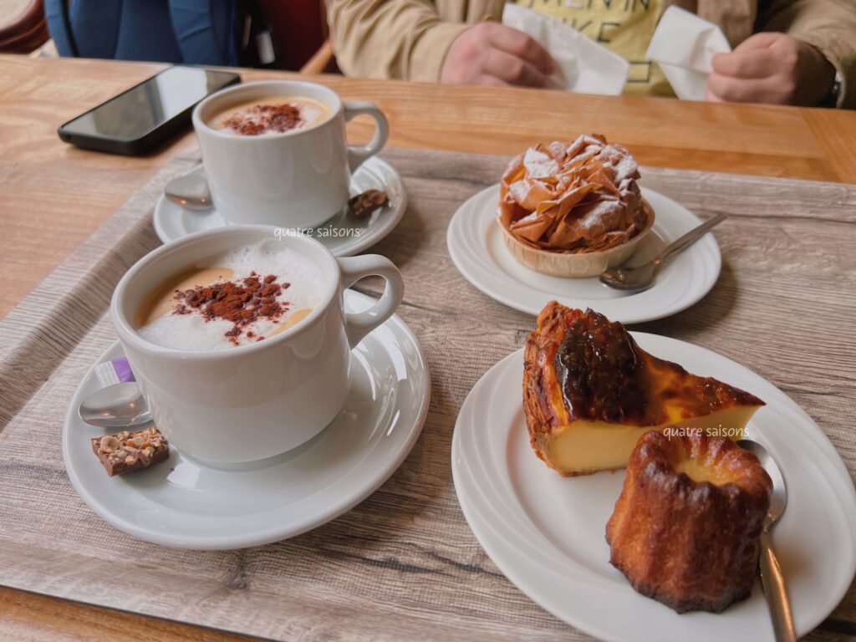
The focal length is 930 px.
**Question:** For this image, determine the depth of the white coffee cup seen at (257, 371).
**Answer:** In camera coordinates, the white coffee cup seen at (257, 371) has a depth of 0.364 metres.

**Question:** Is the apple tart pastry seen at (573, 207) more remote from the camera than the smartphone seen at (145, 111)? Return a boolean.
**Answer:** false

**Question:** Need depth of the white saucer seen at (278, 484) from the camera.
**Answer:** Seen from the camera, the white saucer seen at (278, 484) lies at a depth of 0.387 metres.

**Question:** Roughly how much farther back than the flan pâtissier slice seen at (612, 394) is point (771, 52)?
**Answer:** The range offset of point (771, 52) beyond the flan pâtissier slice seen at (612, 394) is 0.349 metres.

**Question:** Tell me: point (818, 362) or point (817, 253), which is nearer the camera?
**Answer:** Of point (818, 362) and point (817, 253), nearest the camera position is point (818, 362).

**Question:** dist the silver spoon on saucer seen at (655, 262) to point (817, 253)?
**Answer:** The Euclidean distance from the silver spoon on saucer seen at (655, 262) to point (817, 253) measures 0.101 metres.

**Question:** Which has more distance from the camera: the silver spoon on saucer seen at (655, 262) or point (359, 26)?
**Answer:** Checking point (359, 26) against the silver spoon on saucer seen at (655, 262), the farther from the camera turns out to be point (359, 26).

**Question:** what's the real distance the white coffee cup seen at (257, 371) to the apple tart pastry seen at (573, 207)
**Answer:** Taking depth into account, the white coffee cup seen at (257, 371) and the apple tart pastry seen at (573, 207) are 0.224 metres apart.

